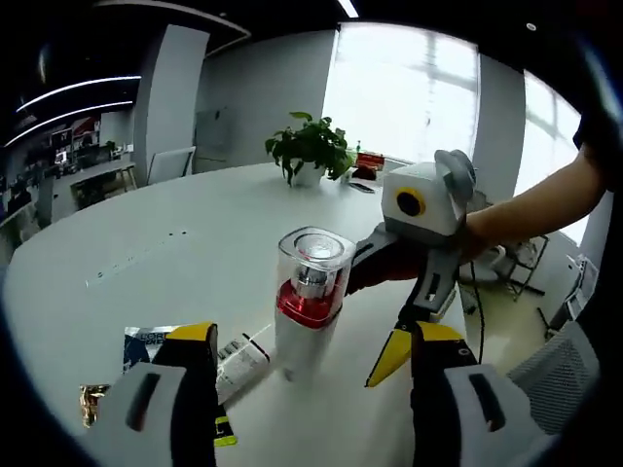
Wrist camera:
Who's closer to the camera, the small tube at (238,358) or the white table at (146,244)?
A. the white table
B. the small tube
B. the small tube
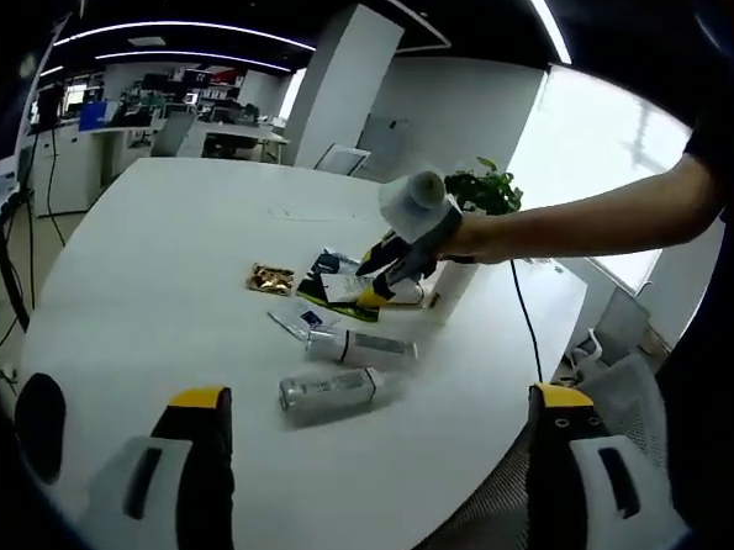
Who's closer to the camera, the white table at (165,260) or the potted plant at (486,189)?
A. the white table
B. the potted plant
A. the white table
